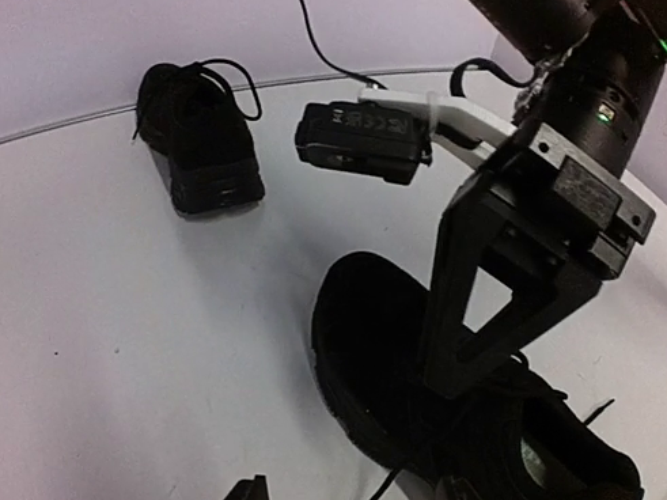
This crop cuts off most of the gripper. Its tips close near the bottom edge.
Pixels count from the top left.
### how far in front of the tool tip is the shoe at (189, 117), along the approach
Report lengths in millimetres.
354 mm

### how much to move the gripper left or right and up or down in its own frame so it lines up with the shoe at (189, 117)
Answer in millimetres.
158 mm left / 38 mm up

